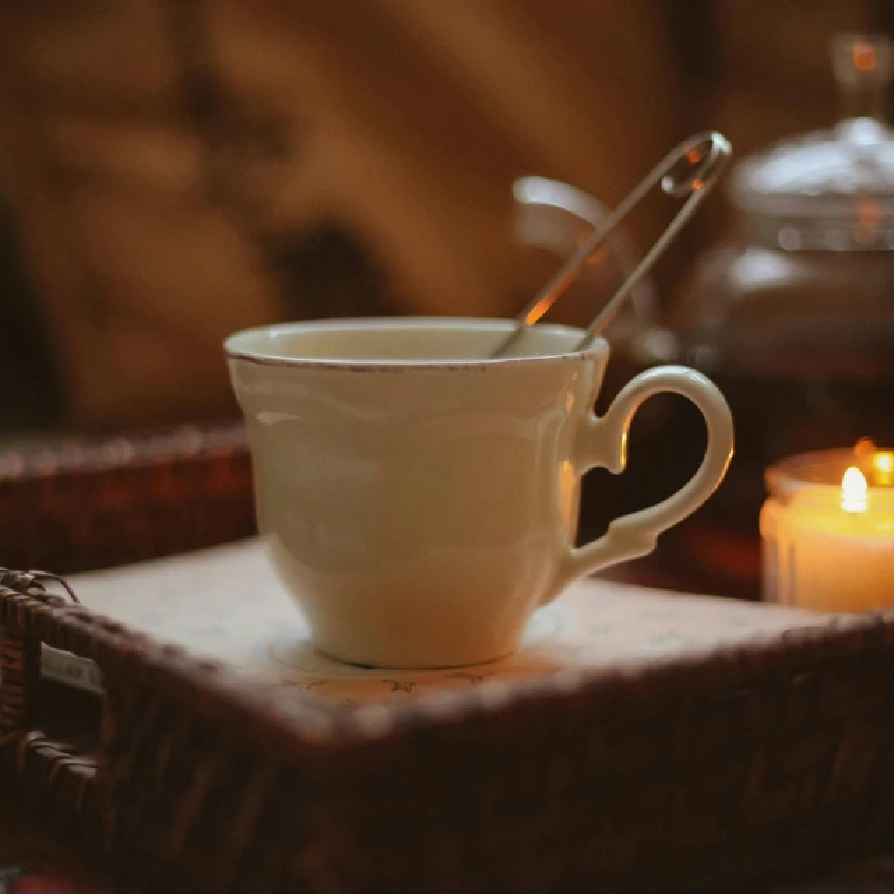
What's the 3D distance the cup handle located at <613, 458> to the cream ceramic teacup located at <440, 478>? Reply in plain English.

The direct distance between the cup handle located at <613, 458> and the cream ceramic teacup located at <440, 478> works out to 5.0 cm.

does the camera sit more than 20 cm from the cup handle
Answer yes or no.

Yes.

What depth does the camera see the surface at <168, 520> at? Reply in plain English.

The picture puts the surface at <168, 520> at a depth of 58.0 cm.

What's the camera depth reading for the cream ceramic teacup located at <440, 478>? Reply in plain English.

The estimated depth of the cream ceramic teacup located at <440, 478> from the camera is 44.8 cm.

